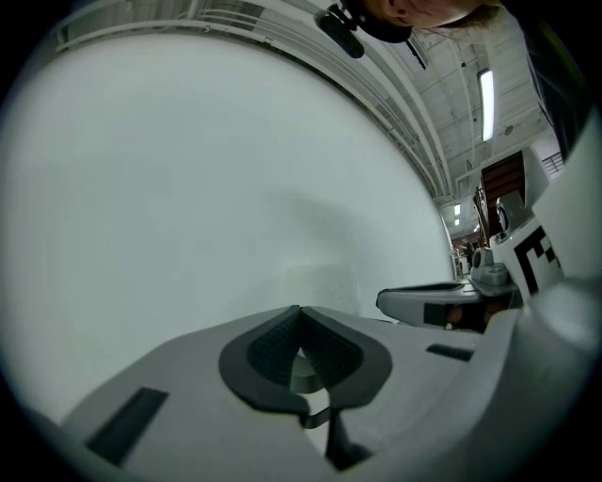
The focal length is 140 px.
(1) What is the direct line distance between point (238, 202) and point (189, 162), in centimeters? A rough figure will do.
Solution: Approximately 11 centimeters.
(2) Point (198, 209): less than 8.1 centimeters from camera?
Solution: No.
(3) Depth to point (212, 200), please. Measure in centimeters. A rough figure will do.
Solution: Approximately 18 centimeters.
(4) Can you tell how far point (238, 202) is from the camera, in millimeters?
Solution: Approximately 200 millimeters.
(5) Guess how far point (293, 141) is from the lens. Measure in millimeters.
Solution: Approximately 296 millimeters.
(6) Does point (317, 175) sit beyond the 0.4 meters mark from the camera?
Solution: No.
